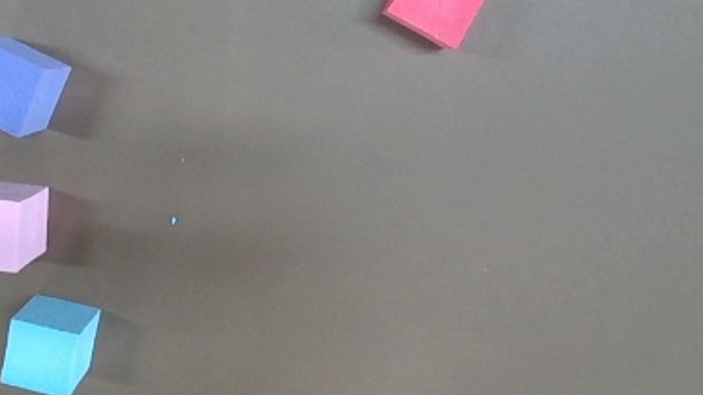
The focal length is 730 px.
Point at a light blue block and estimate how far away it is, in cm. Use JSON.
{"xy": [51, 337], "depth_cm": 59.9}
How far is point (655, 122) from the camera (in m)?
0.613
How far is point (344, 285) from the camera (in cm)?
64.6
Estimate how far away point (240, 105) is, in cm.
61.9
